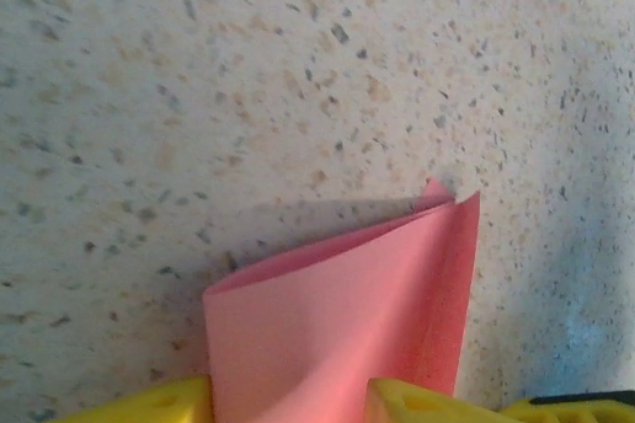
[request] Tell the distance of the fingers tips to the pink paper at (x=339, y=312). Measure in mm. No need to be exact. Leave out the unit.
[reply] 28
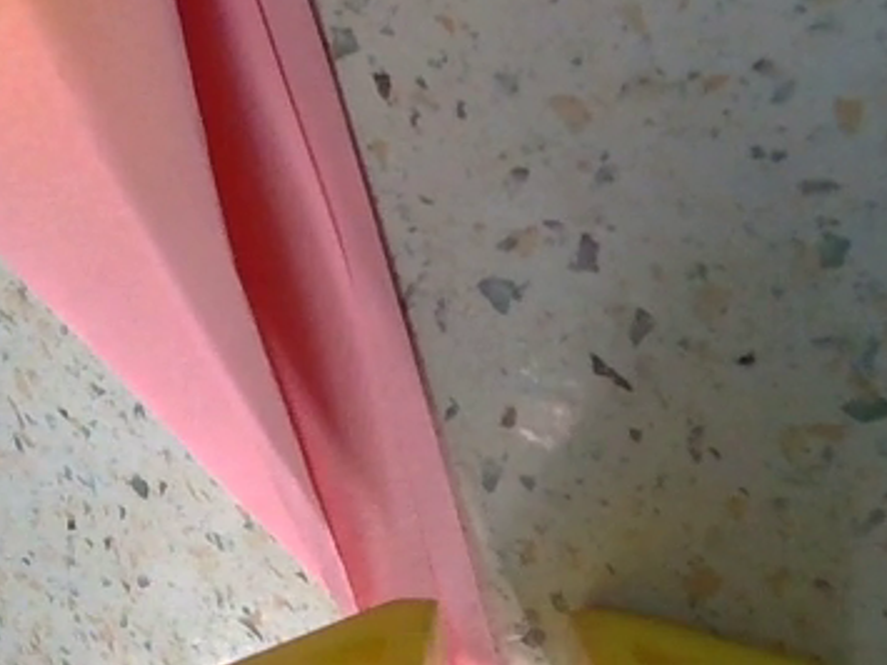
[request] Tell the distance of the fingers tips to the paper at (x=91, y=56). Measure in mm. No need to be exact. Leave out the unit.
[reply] 78
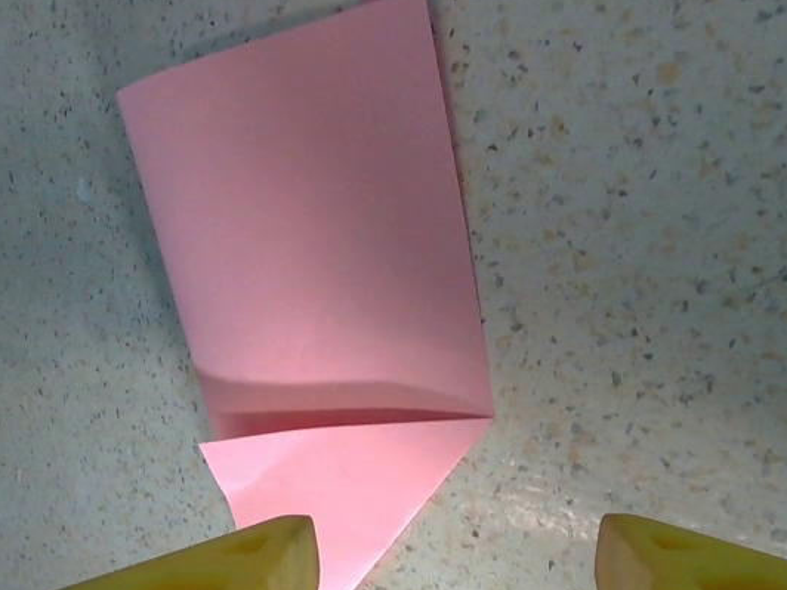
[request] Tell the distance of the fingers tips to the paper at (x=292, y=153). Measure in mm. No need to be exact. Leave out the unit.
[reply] 123
